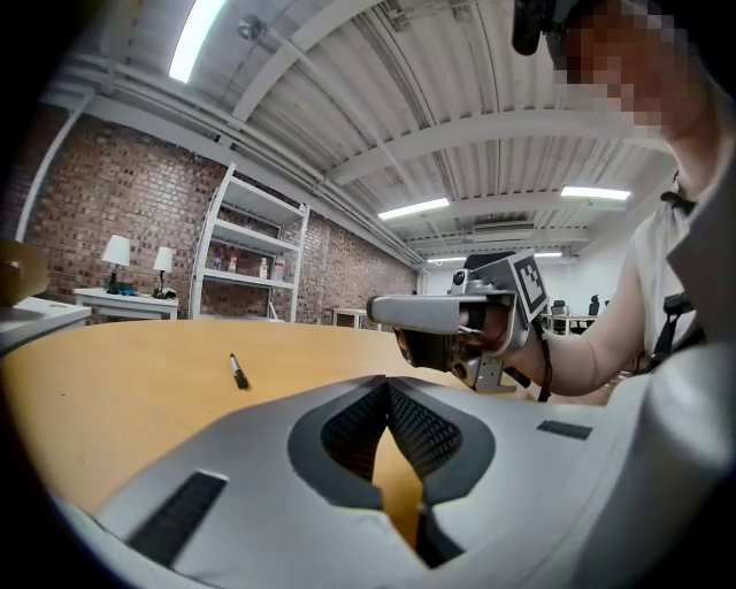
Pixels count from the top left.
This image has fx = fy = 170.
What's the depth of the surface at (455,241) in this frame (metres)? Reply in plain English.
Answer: The depth is 4.39 metres.
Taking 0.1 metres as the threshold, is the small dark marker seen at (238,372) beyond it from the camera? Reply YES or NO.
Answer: YES.
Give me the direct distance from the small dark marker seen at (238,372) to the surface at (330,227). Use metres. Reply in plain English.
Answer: My estimate is 3.03 metres.
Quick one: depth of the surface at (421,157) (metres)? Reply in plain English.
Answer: Approximately 2.07 metres.
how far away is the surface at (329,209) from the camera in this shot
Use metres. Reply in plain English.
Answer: It's roughly 2.80 metres from the lens.
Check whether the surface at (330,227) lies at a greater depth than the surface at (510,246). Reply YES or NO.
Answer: NO.
